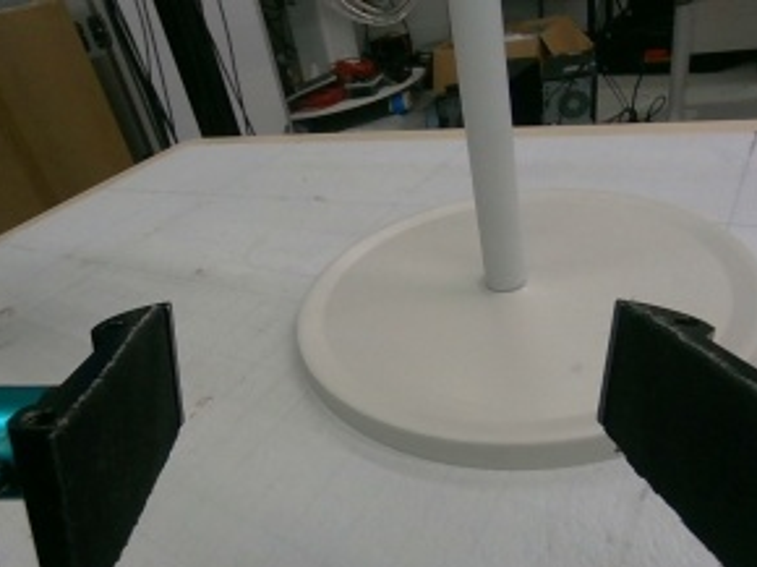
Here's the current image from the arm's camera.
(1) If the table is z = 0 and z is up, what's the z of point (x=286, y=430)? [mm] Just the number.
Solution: 0
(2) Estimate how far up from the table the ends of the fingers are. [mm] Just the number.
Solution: 97
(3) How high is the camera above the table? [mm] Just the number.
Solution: 163
